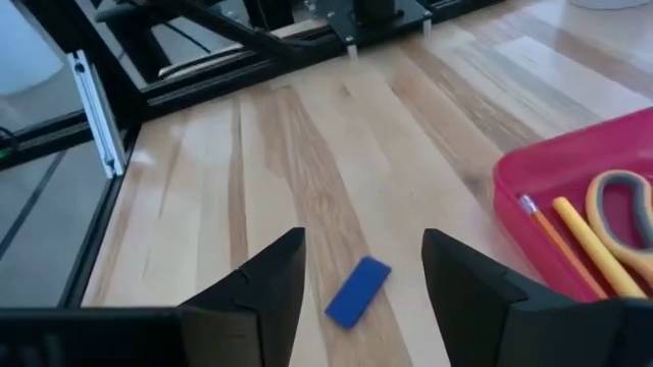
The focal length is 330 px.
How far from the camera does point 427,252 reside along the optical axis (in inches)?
3.84

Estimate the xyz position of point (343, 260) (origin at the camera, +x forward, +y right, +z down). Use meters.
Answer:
(0.240, 0.010, 0.054)

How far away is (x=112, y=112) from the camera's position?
44.0 cm

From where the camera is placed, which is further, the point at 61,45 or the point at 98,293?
the point at 61,45

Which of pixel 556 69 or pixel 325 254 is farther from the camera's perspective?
pixel 556 69

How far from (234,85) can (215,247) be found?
269mm

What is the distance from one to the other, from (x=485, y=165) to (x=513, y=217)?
6.7cm

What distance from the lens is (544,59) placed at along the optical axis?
349 mm

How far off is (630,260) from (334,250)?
7.00 inches

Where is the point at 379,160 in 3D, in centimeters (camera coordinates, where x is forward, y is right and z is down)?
(30.1, 4.5, -2.2)

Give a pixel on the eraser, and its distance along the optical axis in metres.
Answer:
[358, 292], 0.218 metres

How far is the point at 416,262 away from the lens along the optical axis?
8.85 inches

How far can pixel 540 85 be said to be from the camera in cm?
32.2

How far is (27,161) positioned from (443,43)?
1.950 feet

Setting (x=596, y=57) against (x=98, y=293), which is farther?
(x=596, y=57)

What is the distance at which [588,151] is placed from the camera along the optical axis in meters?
0.227

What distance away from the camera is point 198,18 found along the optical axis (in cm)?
40.4

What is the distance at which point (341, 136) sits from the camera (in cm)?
33.9
